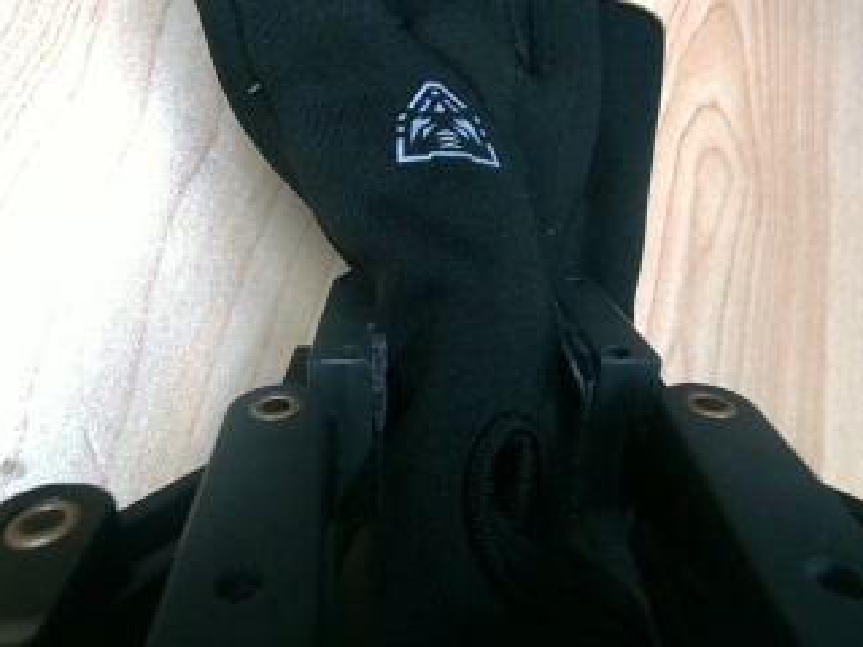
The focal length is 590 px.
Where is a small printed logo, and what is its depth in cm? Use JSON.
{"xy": [440, 128], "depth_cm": 9.0}
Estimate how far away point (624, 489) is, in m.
0.08
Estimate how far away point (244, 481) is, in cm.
6.2
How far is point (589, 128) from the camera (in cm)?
11.9
